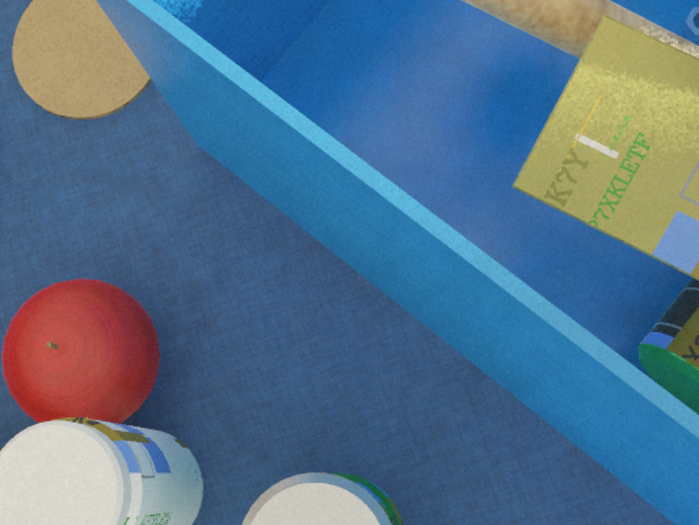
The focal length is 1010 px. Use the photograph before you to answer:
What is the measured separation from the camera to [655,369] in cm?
49.6

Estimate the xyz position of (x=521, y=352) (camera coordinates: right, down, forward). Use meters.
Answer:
(0.067, 0.035, 0.399)

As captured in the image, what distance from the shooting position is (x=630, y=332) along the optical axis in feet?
1.74

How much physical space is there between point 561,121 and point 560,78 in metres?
0.19

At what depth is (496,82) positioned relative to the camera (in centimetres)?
56.4

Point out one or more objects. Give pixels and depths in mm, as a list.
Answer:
- coaster (75, 55): 587 mm

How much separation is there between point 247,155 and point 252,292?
0.11 m

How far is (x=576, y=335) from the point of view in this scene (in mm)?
316

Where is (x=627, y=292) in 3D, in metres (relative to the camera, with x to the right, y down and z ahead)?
(0.144, 0.015, 0.534)

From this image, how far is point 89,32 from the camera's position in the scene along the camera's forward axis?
589 millimetres

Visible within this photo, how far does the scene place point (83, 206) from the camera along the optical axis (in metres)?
0.57

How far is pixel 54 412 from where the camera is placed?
0.48 m

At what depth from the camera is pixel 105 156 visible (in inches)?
22.69

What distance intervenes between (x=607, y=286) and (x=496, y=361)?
0.329ft
